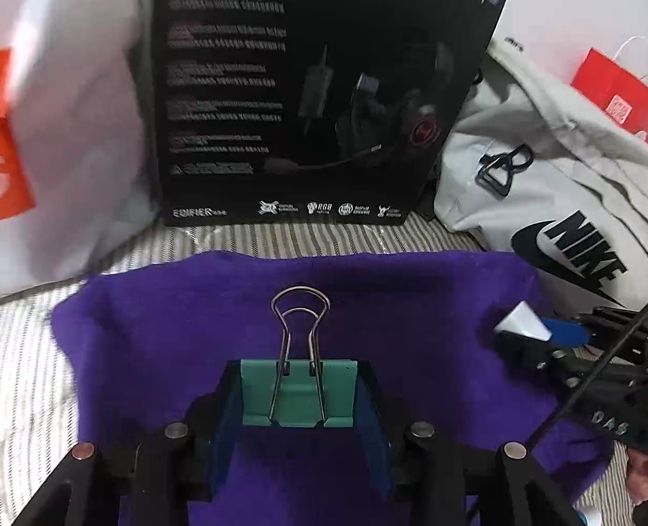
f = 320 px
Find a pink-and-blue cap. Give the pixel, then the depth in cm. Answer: I can't find the pink-and-blue cap in this picture.
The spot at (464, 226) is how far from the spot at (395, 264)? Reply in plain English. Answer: The spot at (395, 264) and the spot at (464, 226) sit about 11.4 cm from each other.
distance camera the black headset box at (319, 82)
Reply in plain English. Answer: The black headset box at (319, 82) lies at roughly 17.0 cm from the camera.
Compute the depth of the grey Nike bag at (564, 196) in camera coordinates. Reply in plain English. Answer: The grey Nike bag at (564, 196) is at a depth of 21.8 cm.
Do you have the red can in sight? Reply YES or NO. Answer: NO
